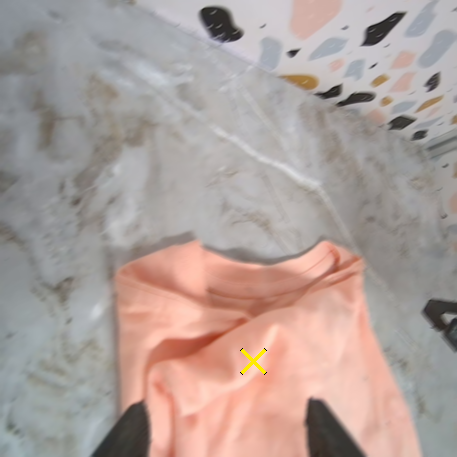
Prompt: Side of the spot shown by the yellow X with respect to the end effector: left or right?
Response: right

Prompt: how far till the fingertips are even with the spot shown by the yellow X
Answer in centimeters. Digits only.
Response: 6.6

